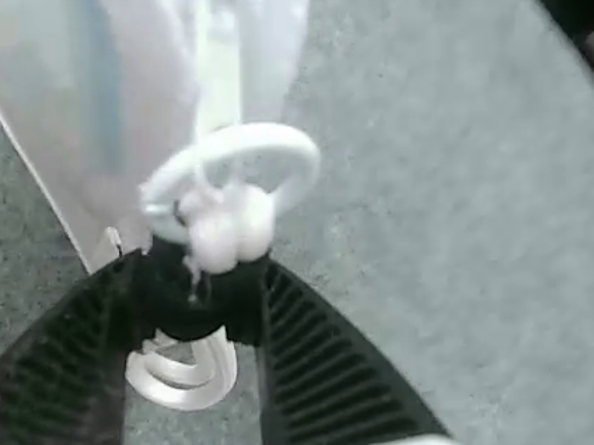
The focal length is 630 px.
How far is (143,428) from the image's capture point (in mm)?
250

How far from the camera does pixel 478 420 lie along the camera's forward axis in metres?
0.334

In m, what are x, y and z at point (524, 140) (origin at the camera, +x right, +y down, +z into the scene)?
(0.143, -0.052, 0.416)

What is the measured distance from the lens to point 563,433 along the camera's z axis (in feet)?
1.183

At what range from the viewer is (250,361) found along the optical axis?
28.0 centimetres

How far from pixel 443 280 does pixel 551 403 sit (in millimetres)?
88

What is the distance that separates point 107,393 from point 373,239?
24.8 centimetres

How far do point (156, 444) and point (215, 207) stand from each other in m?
0.163

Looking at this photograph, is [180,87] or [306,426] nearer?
[306,426]

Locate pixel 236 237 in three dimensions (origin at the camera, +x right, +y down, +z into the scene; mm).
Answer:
(-12, 3, 122)

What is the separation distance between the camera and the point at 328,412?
9.4cm

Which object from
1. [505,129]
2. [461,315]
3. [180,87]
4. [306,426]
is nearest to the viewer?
[306,426]

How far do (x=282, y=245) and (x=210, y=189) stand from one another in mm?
187

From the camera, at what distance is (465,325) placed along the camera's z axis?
0.348m

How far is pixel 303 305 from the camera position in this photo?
4.64 inches

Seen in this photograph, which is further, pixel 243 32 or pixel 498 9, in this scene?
pixel 498 9

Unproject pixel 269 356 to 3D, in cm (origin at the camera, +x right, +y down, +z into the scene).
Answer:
(-0.5, 2.2, 10.6)

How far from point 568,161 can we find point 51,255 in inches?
13.11

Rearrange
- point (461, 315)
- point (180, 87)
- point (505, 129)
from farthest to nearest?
point (505, 129) → point (461, 315) → point (180, 87)

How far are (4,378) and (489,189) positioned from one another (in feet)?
1.105

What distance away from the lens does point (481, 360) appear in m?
0.347

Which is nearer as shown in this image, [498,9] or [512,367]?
[512,367]

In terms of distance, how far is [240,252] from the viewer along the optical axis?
0.404 ft
